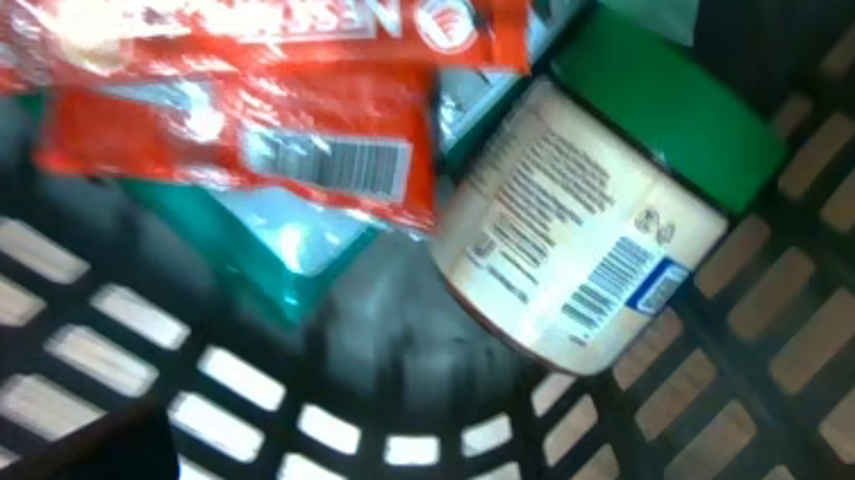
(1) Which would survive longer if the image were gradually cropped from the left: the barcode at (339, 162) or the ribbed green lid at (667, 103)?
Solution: the ribbed green lid
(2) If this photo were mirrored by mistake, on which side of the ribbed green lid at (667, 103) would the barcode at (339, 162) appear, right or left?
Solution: right
